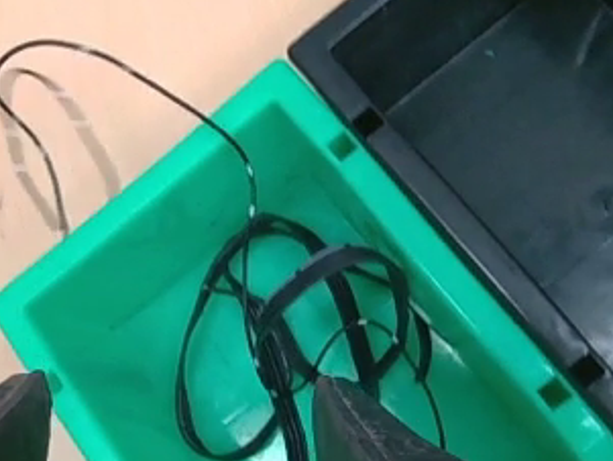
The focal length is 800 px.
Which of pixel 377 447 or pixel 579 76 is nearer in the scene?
pixel 377 447

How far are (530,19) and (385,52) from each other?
0.074 meters

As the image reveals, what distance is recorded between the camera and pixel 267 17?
33.2 cm

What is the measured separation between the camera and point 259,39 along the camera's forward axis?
33.0 centimetres

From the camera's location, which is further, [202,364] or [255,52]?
[255,52]

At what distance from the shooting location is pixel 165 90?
0.332 metres

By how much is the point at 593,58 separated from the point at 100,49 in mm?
194

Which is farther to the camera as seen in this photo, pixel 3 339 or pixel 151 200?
pixel 3 339

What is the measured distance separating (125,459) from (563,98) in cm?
20.0

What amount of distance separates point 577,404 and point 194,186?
0.416ft

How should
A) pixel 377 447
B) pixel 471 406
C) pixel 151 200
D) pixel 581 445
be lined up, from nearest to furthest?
pixel 377 447
pixel 581 445
pixel 151 200
pixel 471 406

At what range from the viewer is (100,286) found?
26.4 cm

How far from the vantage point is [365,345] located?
0.941ft

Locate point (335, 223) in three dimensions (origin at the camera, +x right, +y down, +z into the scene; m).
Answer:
(0.010, -0.002, 0.306)

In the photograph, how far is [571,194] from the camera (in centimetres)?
29.6

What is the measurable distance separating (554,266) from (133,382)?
156mm

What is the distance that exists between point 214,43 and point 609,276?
17.5cm

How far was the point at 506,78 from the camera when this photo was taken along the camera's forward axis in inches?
12.15

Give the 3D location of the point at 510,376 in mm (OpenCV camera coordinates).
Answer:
(53, 39, 215)

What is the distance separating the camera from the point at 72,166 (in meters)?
0.332

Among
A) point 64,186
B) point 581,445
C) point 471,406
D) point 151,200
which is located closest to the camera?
point 581,445

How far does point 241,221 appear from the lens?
0.982 feet

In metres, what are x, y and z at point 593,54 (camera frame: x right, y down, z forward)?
(0.101, -0.062, 0.305)
